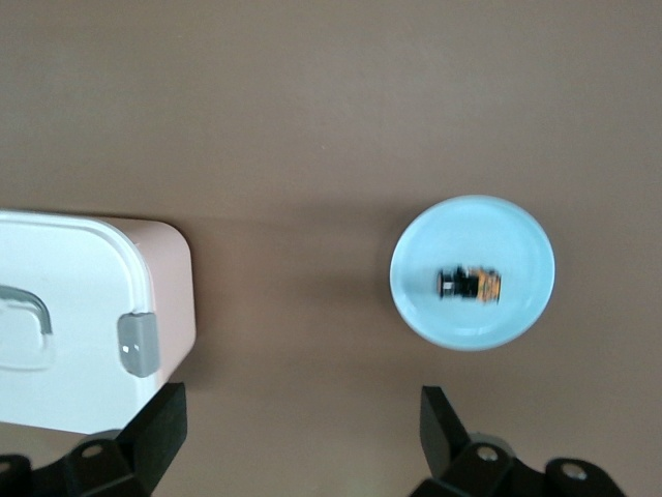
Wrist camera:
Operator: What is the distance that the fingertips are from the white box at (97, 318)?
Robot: Roughly 31.8 centimetres.
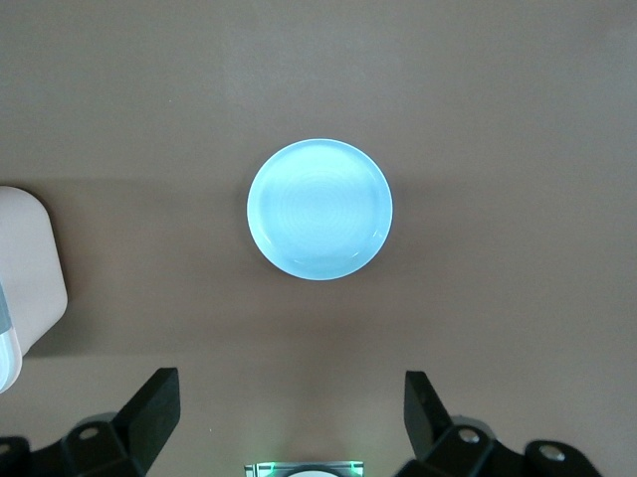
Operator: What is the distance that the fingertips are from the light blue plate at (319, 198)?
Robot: Roughly 35.2 centimetres.
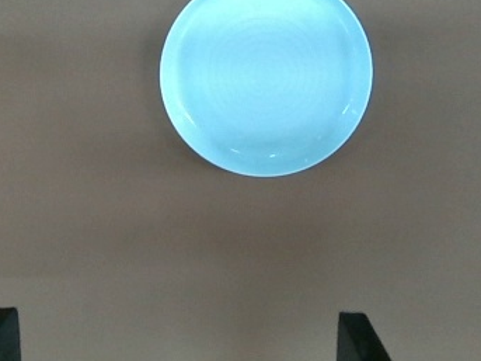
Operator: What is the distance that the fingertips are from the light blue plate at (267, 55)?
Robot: Roughly 34.3 centimetres.
